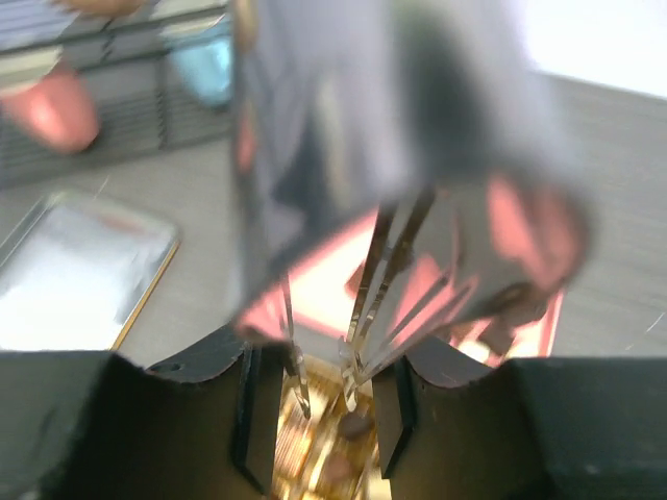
<question>3 cm: is pixel (414, 478) farther than that from the camera?</question>
<answer>Yes</answer>
<question>Distance of pixel (55, 372) from the lens?</question>
<answer>3.3 cm</answer>
<question>Pixel (392, 396) or pixel (571, 108): which one is nearer the camera?</question>
<answer>Pixel (392, 396)</answer>
<question>camera distance: pixel (309, 284) less than pixel (192, 122)?</question>
<answer>Yes</answer>
<question>Could you estimate how far pixel (45, 210) is from the camera?</question>
<answer>47.6 cm</answer>
<question>Measure the straight-line distance from pixel (392, 396) to pixel (571, 108).</question>
<answer>55.6 cm</answer>
